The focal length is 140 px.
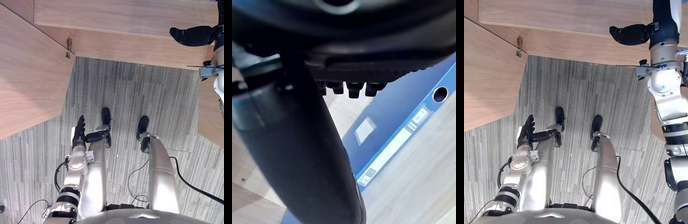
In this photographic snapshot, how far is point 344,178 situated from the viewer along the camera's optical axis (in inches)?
2.75

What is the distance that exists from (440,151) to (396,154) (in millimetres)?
76

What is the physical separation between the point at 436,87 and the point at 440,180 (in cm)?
13.7

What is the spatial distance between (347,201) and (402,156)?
0.662 ft

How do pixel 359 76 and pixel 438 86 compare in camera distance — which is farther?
pixel 438 86

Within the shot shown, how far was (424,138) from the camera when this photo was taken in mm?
225

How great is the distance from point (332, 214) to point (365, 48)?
0.078m

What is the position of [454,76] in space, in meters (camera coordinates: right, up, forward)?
(0.173, 0.056, 0.218)

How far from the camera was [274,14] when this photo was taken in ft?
0.128

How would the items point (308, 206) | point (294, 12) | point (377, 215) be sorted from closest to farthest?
point (294, 12)
point (308, 206)
point (377, 215)

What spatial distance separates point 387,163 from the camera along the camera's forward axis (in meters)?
0.257

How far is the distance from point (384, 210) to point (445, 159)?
0.117 meters

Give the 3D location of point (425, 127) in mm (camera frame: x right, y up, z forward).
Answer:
(140, -26, 237)

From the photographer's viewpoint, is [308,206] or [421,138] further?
[421,138]

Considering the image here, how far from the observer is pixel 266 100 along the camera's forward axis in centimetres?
4.6

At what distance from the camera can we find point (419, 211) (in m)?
0.166

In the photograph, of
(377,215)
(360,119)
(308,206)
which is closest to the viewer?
(308,206)

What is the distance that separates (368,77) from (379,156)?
0.208m

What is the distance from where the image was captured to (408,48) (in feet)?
0.165

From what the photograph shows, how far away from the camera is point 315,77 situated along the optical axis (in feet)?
0.231

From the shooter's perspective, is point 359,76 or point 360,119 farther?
point 360,119

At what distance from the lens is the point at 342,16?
0.040 metres

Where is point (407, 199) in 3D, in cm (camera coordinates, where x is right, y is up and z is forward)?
(8.7, -11.9, 18.9)
